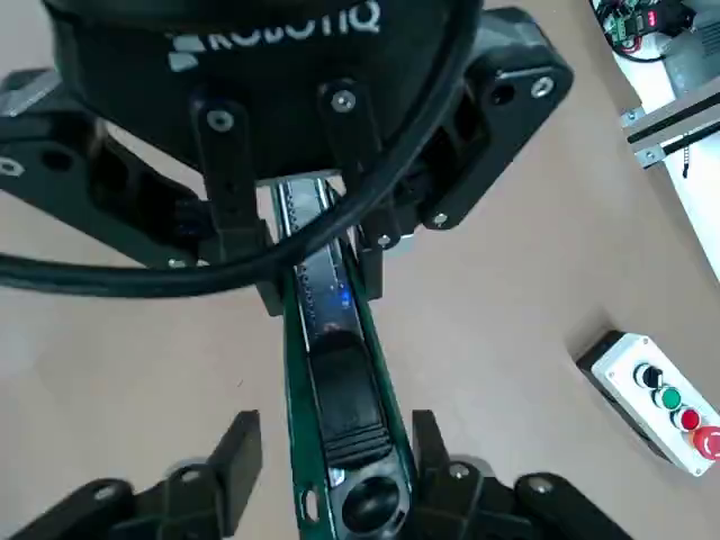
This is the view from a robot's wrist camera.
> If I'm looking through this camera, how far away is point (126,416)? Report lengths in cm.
Depth: 54.3 centimeters.
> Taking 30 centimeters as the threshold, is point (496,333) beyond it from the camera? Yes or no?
Yes
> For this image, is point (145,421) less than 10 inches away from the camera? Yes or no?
No
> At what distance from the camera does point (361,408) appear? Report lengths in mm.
It's 138 millimeters away.
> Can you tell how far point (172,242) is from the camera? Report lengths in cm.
Around 13.3 centimeters.
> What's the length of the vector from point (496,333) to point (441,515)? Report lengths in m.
Looks like 0.513 meters.
